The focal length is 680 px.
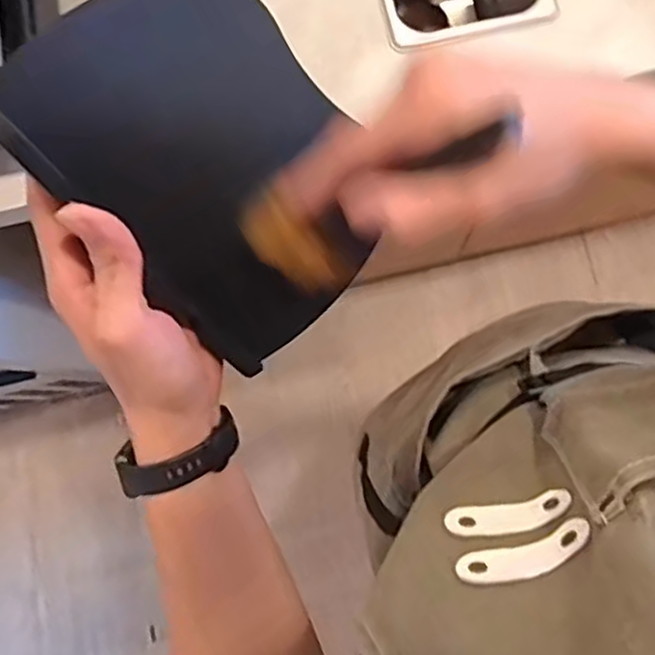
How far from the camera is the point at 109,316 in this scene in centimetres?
31.3

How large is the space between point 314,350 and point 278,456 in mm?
230

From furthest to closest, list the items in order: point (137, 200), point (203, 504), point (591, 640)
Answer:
point (203, 504) → point (137, 200) → point (591, 640)

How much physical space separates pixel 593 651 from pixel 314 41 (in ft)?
1.86

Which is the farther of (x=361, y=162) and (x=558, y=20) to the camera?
(x=558, y=20)

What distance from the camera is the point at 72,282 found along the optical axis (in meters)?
0.33

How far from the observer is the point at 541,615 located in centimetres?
28.1

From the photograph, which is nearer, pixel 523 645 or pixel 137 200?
pixel 523 645

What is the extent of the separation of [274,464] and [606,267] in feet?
2.72

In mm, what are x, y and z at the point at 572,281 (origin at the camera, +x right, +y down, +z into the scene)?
(546, -106, 1460)

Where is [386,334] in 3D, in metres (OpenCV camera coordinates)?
(0.133, 0.007, 1.482)

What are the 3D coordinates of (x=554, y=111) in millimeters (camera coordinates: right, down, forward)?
(101, -97, 283)

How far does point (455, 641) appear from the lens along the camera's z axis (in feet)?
0.94

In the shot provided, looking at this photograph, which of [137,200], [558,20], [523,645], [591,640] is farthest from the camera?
[558,20]

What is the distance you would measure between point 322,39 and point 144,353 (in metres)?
0.44

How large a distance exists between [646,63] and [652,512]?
515 mm

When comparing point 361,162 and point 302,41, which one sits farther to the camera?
point 302,41

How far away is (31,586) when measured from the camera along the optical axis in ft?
4.77

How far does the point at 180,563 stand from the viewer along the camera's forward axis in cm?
37.8

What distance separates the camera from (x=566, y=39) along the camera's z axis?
2.033ft

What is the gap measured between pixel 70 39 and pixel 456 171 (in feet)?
0.63

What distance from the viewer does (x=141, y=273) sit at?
32.2cm

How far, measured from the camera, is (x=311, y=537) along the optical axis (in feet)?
4.85
